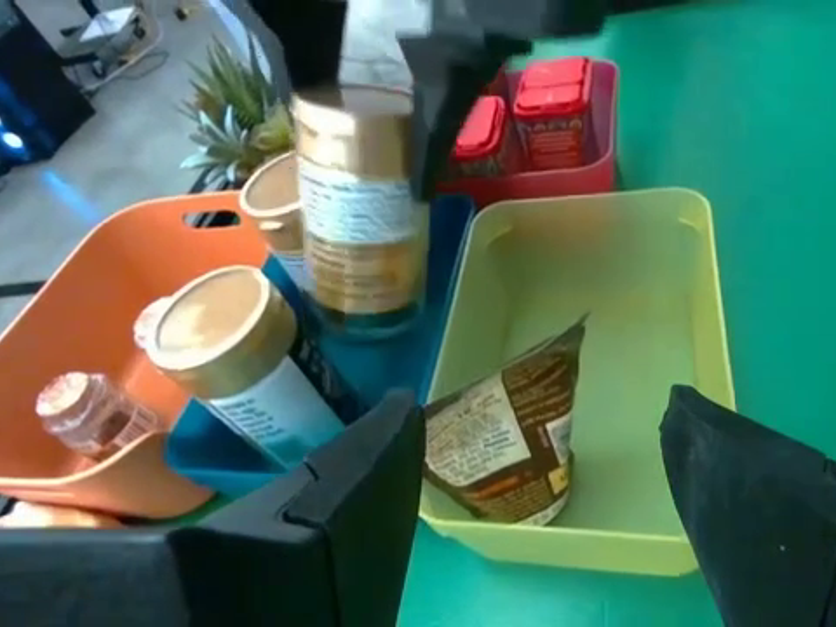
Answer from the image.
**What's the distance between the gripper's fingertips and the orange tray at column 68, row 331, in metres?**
The fingertips are 0.390 metres from the orange tray at column 68, row 331.

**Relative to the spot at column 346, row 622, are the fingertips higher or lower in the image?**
The fingertips are higher in the image.

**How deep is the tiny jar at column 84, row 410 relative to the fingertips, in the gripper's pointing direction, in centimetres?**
19.0 centimetres in the pointing direction.

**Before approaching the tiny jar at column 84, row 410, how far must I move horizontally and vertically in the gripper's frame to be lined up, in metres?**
The sideways and vertical offset from the gripper's axis to the tiny jar at column 84, row 410 is 0.246 metres left and 0.104 metres down.

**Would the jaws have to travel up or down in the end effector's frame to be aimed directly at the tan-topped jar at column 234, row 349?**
In the gripper's own frame, the vertical direction toward the tan-topped jar at column 234, row 349 is down.

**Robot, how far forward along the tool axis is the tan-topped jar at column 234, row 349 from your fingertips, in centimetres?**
12.4 centimetres or so.

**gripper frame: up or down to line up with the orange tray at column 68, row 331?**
For pointing at the orange tray at column 68, row 331, the required vertical shift in the gripper's own frame is down.

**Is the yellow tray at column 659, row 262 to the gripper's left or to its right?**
Right for the yellow tray at column 659, row 262.

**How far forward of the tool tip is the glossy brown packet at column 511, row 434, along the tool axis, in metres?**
Around 0.112 metres forward.

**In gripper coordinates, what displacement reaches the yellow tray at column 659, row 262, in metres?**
The hand-frame displacement from the fingertips to the yellow tray at column 659, row 262 is 0.095 metres right, 0.031 metres down and 0.248 metres forward.

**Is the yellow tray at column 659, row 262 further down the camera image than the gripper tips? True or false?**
False.

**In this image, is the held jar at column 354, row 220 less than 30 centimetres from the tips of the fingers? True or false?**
True

